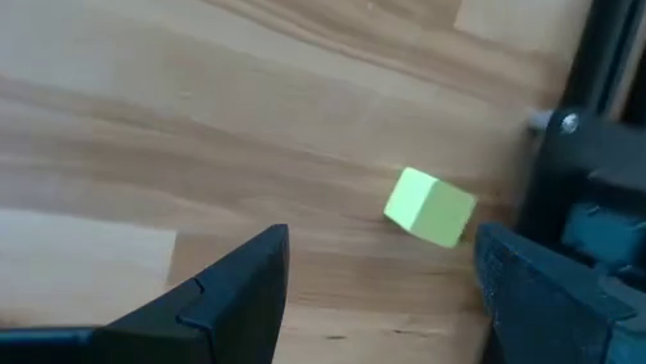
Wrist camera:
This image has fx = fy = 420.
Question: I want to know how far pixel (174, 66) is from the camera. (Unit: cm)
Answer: 18.4 centimeters.

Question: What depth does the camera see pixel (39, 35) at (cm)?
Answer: 16.7 centimeters.

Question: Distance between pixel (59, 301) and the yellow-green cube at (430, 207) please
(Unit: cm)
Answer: 17.6 centimeters.

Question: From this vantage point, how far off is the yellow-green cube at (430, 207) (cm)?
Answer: 20.5 centimeters.

